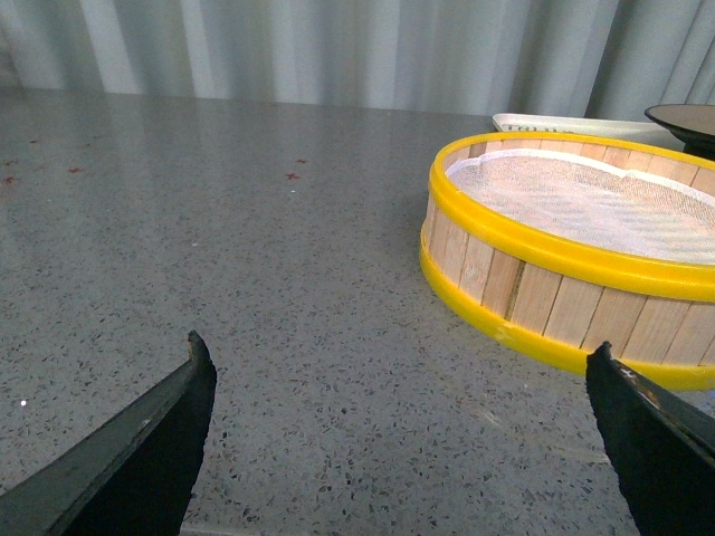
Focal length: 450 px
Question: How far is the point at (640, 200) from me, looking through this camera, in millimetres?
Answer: 343 mm

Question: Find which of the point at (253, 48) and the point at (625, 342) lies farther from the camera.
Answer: The point at (253, 48)

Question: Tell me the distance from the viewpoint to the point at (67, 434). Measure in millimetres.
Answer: 176 mm

